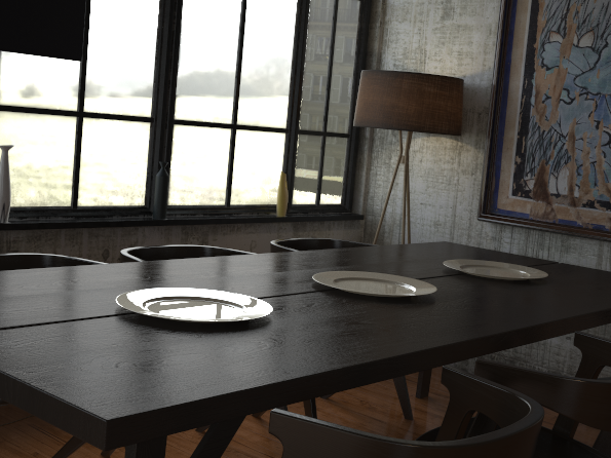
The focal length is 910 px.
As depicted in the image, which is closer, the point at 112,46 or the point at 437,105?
the point at 112,46

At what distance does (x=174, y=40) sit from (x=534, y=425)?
3958 mm

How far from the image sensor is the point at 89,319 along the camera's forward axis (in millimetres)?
2853

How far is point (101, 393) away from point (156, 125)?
3.62m

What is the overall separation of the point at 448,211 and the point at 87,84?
2.73 metres

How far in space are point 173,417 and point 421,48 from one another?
504 cm

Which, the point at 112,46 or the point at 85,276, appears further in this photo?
the point at 112,46

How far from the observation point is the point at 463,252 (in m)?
5.31

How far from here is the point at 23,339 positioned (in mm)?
2559

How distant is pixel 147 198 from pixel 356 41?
222 centimetres

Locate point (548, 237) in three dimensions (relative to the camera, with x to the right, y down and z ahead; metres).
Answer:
(1.63, 0.06, 6.03)

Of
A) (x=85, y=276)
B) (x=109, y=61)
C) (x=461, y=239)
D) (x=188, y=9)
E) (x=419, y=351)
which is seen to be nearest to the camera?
(x=419, y=351)

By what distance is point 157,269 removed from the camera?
384 cm

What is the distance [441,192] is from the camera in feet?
21.7

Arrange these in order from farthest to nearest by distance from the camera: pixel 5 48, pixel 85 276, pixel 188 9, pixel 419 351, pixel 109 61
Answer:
pixel 188 9, pixel 109 61, pixel 5 48, pixel 85 276, pixel 419 351

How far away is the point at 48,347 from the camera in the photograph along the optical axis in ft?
8.20

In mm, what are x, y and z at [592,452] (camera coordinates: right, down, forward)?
(1039, 809, 3281)

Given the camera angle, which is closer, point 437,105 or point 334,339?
point 334,339

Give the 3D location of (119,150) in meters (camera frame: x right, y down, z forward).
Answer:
(-1.10, -0.47, 5.44)

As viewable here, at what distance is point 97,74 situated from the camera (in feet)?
17.2

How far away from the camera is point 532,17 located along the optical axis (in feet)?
19.7

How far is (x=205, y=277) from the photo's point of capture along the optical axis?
12.3ft

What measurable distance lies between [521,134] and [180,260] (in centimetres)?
292
